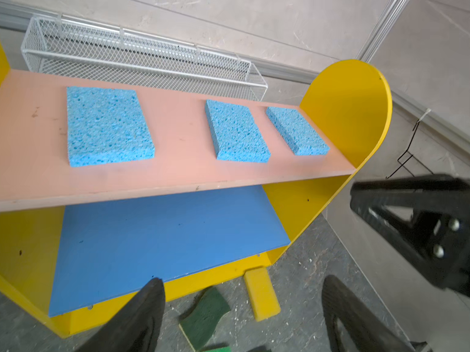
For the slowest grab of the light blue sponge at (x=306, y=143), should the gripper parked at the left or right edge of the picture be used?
Left

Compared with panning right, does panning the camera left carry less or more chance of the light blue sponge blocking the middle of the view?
Less

